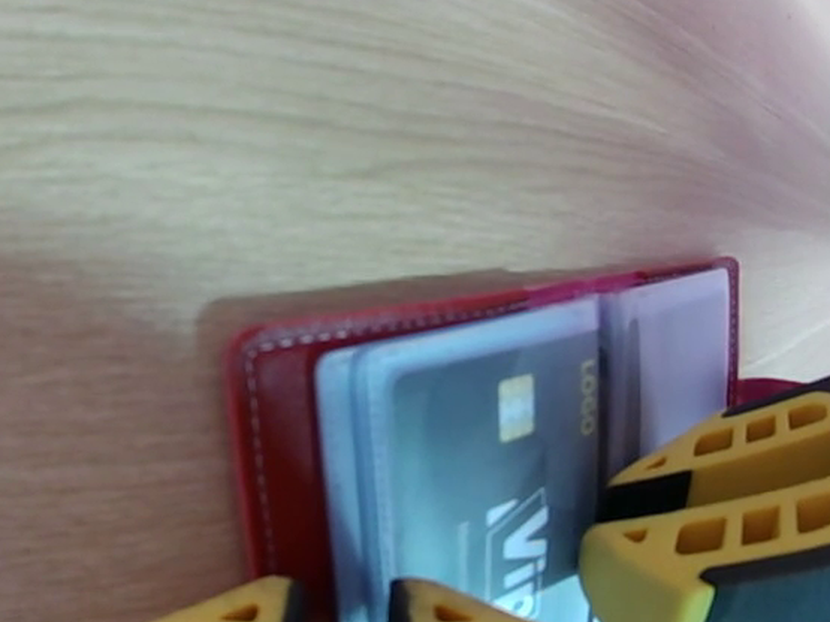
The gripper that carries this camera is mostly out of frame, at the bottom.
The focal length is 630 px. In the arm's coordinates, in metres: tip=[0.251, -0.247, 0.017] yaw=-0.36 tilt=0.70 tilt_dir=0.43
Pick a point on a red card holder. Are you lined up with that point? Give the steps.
Red card holder: at (272, 356)
Where the gripper would land, going straight down: (338, 592)
Error right in the image: about -0.008 m
Error up in the image: about 0.040 m
Image right, in the arm's axes = (cos(yaw), sin(yaw)) = (cos(-0.36), sin(-0.36)) = (0.936, -0.352)
Image up, in the arm's axes = (-sin(yaw), cos(yaw)) = (0.352, 0.936)
Move = error right * image right + error up * image up = -0.008 * (0.936, -0.352) + 0.040 * (0.352, 0.936) = (0.007, 0.040) m
New position = tip + move = (0.251, -0.247) + (0.007, 0.040) = (0.258, -0.207) m
Length of the move = sqrt(0.007^2 + 0.040^2) = 0.041 m
Lined up (within 0.02 m)? 0.041 >= 0.02, so no
